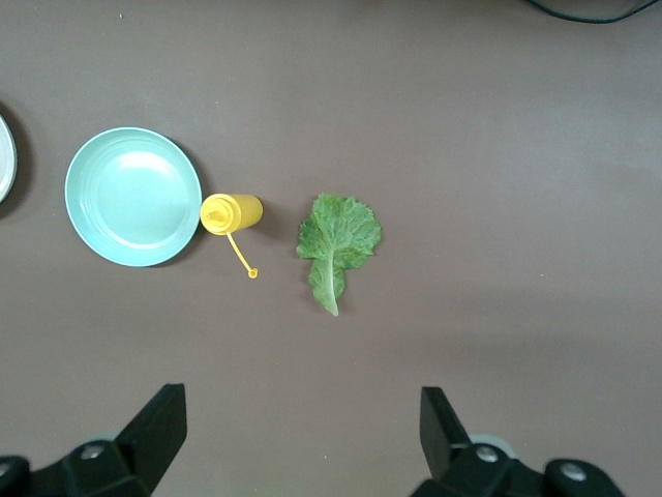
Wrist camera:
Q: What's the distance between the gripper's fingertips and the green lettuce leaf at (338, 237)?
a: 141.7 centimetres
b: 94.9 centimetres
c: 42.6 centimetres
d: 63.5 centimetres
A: c
